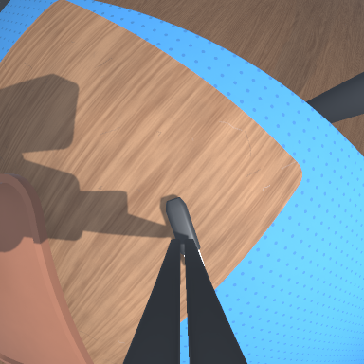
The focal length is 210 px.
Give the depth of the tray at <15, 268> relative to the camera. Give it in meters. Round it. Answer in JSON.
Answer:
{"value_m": 0.15}
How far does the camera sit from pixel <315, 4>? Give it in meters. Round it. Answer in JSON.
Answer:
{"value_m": 1.05}
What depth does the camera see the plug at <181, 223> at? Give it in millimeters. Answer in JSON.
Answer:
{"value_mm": 140}
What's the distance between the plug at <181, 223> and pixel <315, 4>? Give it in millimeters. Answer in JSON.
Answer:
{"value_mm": 2137}
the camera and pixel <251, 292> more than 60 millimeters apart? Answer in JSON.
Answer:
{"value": true}
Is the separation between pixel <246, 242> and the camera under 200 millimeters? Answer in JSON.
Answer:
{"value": true}
